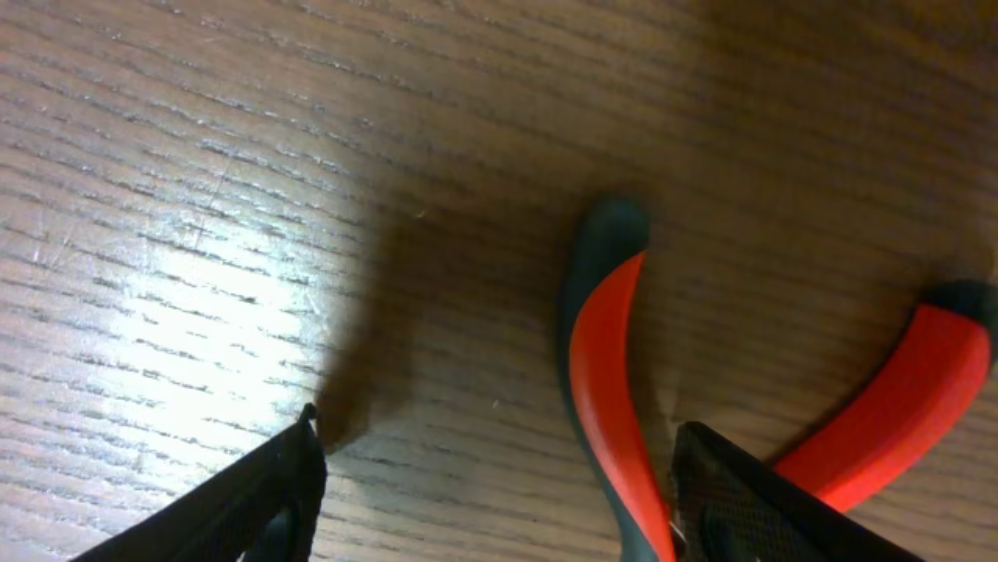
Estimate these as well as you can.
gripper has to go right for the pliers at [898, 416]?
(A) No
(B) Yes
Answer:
B
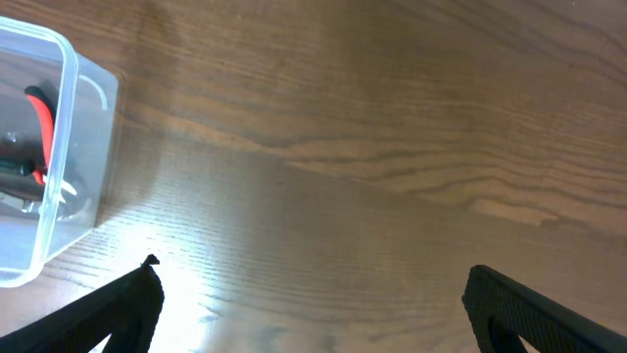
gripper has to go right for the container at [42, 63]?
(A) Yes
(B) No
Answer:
B
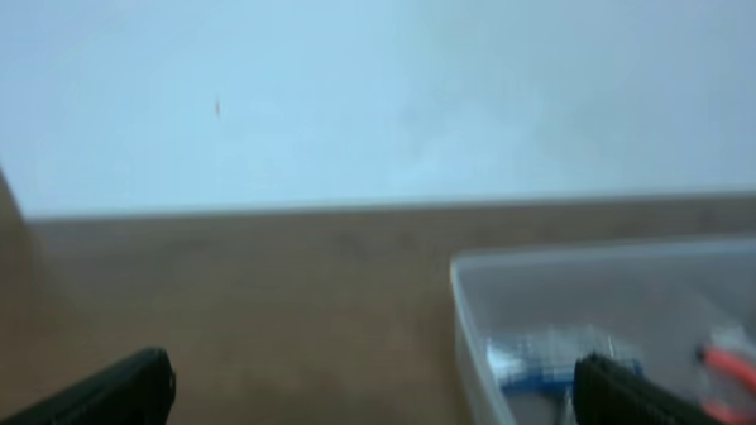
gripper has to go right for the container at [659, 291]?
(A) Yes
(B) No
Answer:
A
